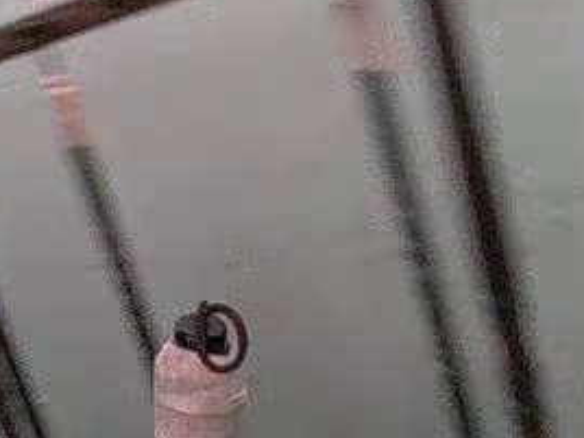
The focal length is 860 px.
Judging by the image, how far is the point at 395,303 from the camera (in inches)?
19.55

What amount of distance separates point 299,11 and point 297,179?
9.4 centimetres

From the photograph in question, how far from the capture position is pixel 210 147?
50.2 centimetres

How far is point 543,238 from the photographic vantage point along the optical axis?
1.481 ft

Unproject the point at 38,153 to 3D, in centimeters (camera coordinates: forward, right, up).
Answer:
(55.3, -16.8, 4.3)

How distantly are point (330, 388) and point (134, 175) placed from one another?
0.178 metres

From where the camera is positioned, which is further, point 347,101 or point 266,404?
point 266,404

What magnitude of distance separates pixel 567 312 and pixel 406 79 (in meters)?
0.144

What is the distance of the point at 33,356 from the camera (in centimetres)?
62.8

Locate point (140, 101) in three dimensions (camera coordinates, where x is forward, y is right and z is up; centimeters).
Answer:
(50.8, -9.1, 7.1)

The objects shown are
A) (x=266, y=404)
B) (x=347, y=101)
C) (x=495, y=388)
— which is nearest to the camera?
(x=347, y=101)

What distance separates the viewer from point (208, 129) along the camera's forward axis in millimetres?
498

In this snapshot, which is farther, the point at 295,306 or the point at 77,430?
the point at 77,430

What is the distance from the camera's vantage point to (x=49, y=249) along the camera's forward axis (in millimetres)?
581

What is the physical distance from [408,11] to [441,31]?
0.173 meters

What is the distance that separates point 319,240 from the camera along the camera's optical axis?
0.500 meters

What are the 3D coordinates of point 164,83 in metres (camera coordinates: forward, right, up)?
(0.497, -0.075, 0.079)

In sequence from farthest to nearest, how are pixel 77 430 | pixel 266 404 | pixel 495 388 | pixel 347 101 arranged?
1. pixel 77 430
2. pixel 266 404
3. pixel 495 388
4. pixel 347 101

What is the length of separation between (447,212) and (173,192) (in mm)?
164

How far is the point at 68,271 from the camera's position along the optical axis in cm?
58.3

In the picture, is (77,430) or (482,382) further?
(77,430)

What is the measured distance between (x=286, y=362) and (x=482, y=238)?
0.278m

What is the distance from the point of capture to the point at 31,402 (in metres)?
0.390
